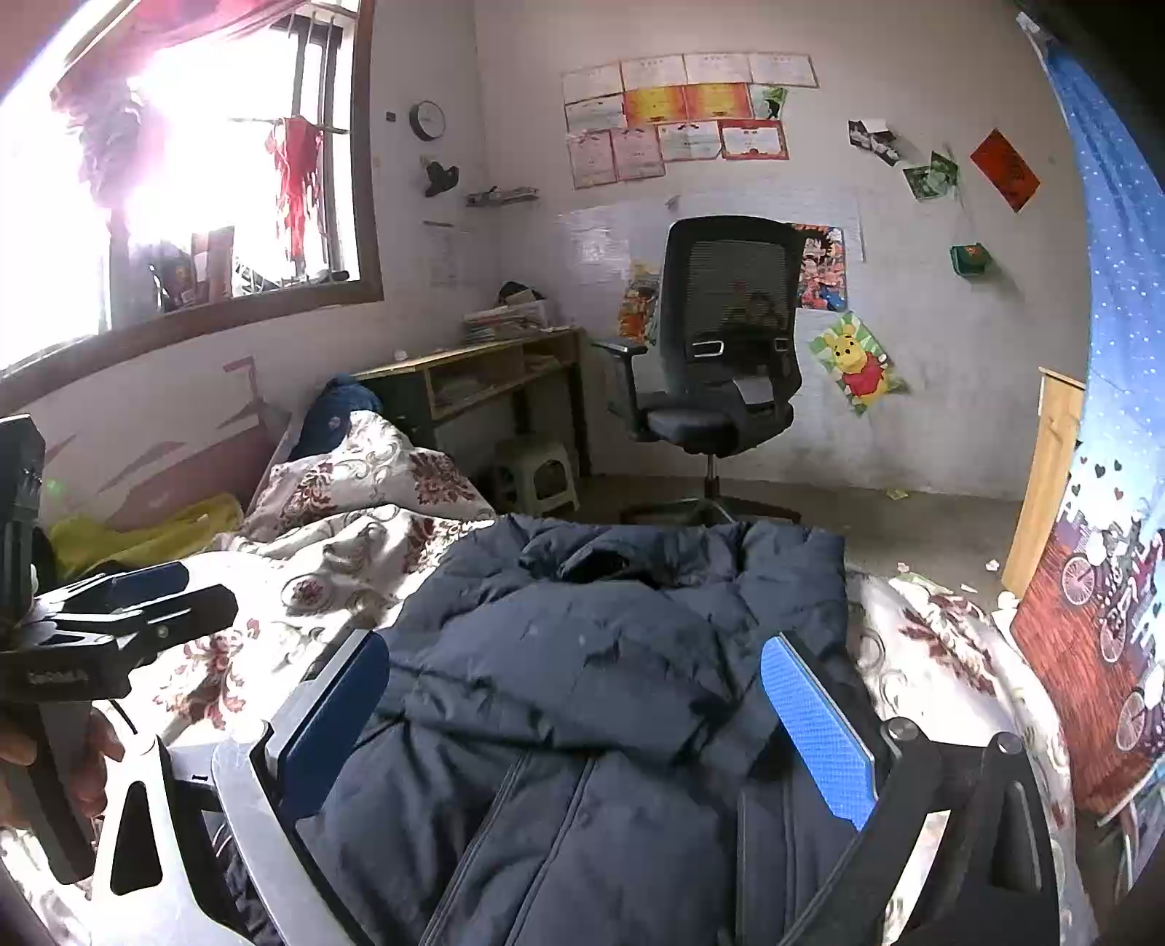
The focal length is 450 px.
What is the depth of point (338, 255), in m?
1.121
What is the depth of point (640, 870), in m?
0.220
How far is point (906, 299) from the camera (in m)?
1.297
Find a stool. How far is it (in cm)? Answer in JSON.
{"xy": [531, 468], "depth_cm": 168.0}
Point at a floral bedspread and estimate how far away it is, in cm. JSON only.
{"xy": [932, 658], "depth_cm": 30.2}
